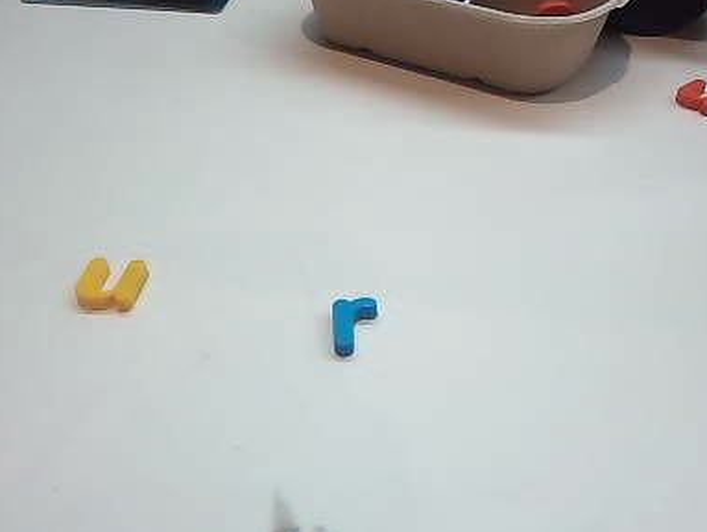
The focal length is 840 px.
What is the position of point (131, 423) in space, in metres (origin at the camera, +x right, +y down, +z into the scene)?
(-0.069, 0.049, 0.270)

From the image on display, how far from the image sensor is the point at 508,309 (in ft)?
1.012

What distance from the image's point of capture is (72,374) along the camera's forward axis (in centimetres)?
28.7

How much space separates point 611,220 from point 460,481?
15.1 cm

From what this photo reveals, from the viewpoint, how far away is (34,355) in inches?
11.57

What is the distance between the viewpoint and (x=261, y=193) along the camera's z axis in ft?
1.212

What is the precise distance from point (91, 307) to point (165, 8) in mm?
284

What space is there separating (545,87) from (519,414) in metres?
0.222

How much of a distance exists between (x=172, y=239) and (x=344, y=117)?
0.398 ft

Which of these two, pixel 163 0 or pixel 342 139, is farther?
pixel 163 0

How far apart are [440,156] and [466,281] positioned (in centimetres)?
9.1

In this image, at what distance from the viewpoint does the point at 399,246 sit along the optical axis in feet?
1.112

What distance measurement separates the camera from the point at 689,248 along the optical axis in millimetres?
336

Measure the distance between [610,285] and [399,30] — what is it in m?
0.199

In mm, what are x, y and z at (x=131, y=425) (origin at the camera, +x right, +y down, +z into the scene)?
(-69, 50, 269)

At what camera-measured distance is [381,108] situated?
0.429m

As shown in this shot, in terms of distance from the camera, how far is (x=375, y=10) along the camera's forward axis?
0.445 m

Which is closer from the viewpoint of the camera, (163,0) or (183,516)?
(183,516)

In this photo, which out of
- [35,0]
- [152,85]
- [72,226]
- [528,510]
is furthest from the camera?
[35,0]

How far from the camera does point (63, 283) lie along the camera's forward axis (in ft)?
1.062

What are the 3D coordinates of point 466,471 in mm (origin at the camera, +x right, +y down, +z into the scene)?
(34, 62, 254)

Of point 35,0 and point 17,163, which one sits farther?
point 35,0

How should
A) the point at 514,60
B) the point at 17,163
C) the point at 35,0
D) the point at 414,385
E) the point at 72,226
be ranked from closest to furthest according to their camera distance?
1. the point at 414,385
2. the point at 72,226
3. the point at 17,163
4. the point at 514,60
5. the point at 35,0
